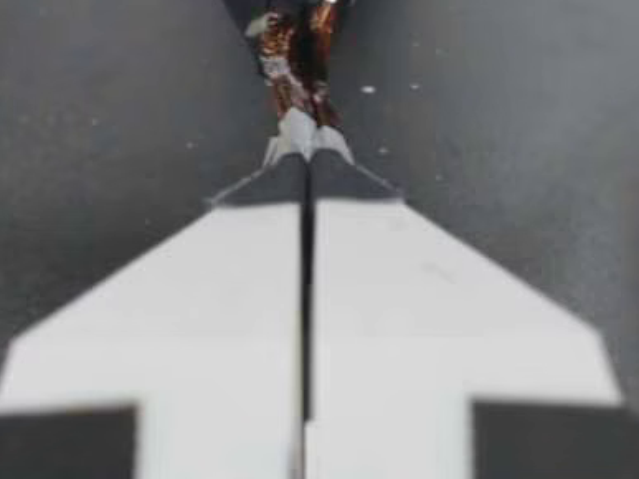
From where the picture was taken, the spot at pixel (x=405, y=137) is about 0.461 m away.
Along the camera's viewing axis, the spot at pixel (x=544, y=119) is 0.470 m out.
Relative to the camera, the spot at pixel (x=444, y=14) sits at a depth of 0.514 m.
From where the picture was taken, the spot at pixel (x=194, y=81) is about 0.479 m away.
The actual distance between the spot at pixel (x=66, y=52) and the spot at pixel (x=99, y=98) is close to 0.037 m.
